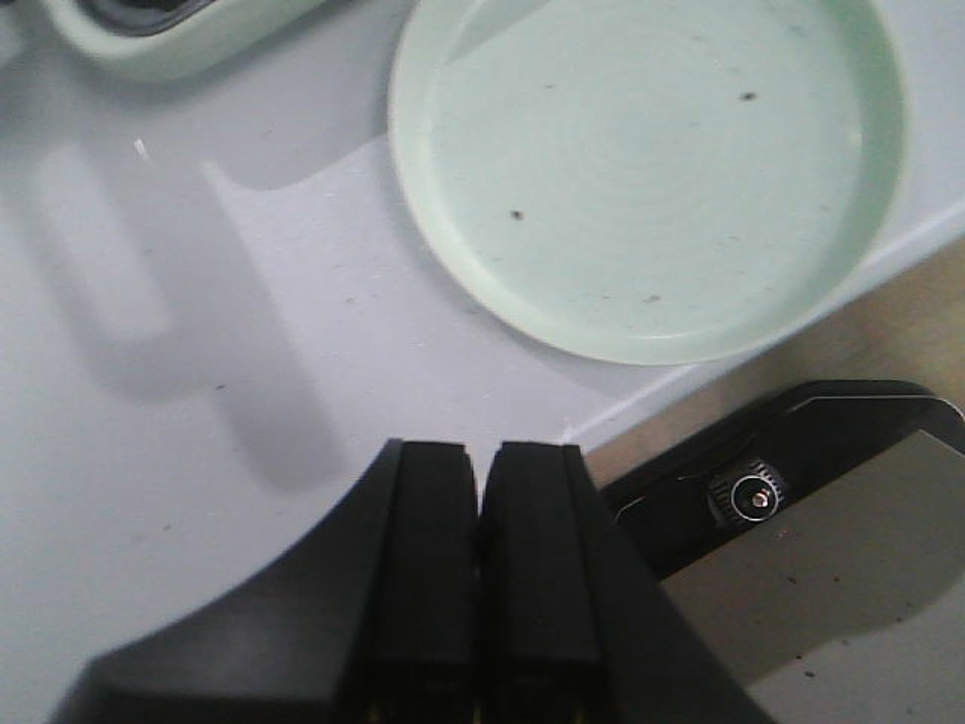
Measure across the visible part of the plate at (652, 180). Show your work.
Actual size ~ 17.8 cm
Edge pixels: (400, 182), (897, 182)
Size in the image = 897 - 400 = 497 px
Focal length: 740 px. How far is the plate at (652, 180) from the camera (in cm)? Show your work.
Depth = focal length * actual size / size in the image = 740 * 17.8 / 497 = 26.5 cm
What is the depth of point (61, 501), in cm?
30.3
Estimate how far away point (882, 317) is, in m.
1.019
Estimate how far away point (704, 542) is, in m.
0.878
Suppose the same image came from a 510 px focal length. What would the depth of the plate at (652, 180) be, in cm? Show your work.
Depth = focal length * actual size / size in the image = 510 * 17.8 / 497 = 18.3 cm
